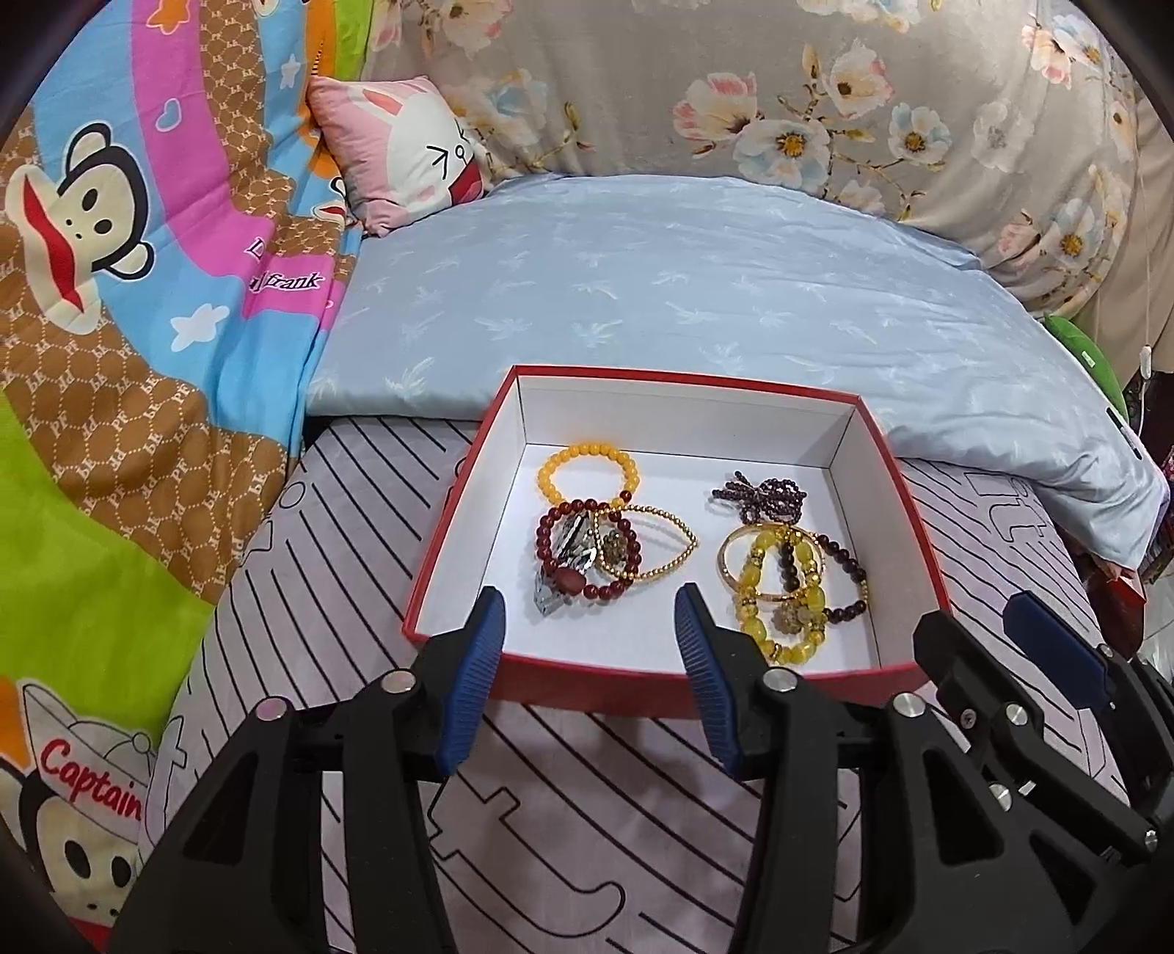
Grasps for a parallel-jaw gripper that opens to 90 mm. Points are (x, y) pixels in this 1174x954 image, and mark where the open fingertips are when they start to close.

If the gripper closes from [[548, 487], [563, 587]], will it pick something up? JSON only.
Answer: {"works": false, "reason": "finger_hits_object"}

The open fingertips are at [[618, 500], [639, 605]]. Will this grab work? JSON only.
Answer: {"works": true}

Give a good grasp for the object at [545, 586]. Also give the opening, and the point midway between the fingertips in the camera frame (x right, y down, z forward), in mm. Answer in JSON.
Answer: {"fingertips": [[589, 493], [599, 622]], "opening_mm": 86, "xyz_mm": [4, 41, 243]}

